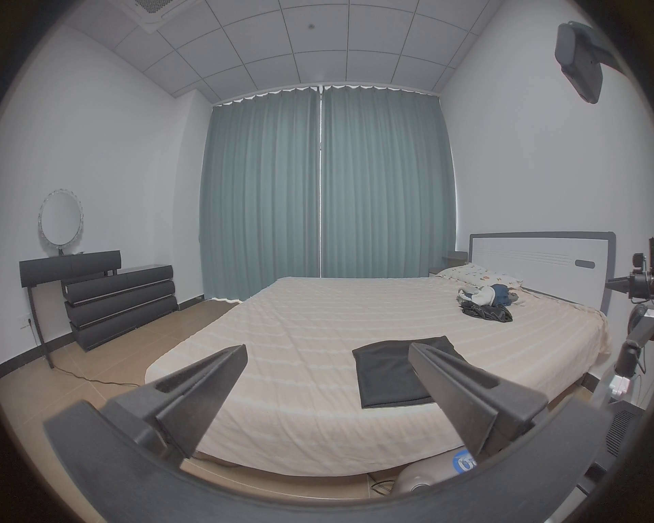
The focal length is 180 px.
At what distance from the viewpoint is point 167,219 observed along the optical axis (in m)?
1.56

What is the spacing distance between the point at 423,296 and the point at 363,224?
114.4cm

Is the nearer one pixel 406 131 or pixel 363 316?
pixel 363 316

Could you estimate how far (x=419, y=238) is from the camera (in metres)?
1.94

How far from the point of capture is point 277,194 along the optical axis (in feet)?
6.47

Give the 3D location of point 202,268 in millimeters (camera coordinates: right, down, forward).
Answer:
(-1699, 102, 2109)

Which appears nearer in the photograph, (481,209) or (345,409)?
(345,409)

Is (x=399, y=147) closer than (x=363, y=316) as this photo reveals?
No

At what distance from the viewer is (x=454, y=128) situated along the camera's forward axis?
157.2 cm

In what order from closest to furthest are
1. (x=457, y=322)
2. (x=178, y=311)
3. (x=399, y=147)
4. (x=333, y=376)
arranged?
(x=333, y=376) → (x=457, y=322) → (x=178, y=311) → (x=399, y=147)

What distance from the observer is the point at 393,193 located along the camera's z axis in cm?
189.7

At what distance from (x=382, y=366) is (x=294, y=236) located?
178.2 centimetres

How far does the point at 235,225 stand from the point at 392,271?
6.549 feet

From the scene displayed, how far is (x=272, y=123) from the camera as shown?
73.53 inches

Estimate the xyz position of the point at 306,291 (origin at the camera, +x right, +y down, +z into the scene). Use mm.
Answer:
(-144, 210, 1221)

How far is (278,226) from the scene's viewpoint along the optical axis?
2.01 m

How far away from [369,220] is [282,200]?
3.411 feet

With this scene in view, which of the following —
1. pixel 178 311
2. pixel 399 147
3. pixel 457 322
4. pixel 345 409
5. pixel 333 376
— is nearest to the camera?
pixel 345 409

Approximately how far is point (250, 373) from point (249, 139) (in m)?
2.55

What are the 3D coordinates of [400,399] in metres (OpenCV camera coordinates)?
(0.157, 0.294, 0.299)

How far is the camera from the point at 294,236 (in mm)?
2018

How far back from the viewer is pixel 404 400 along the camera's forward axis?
0.968ft

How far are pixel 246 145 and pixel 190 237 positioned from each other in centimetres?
137.8
